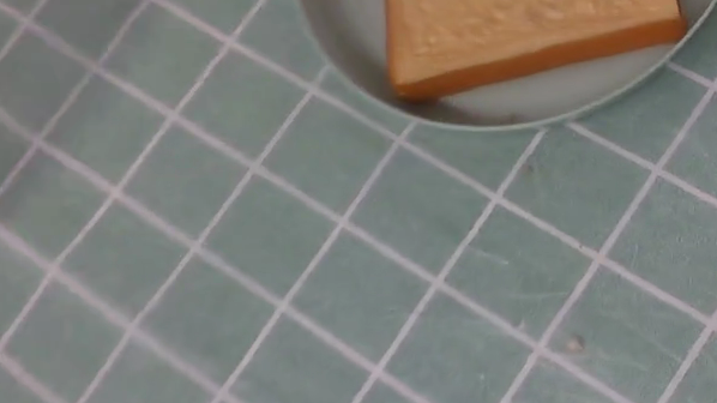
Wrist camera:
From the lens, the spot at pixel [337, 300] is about 16.8 in away.
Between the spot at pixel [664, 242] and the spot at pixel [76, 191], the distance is 10.0 in.
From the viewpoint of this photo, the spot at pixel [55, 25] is 21.0 in away.
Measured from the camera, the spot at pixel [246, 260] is 17.7 in away.
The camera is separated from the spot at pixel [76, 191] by 19.4 in.
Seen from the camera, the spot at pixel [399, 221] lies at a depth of 17.0 in.
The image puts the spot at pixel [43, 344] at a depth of 18.5 in.
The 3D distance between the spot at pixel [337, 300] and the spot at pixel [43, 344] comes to 5.1 in.
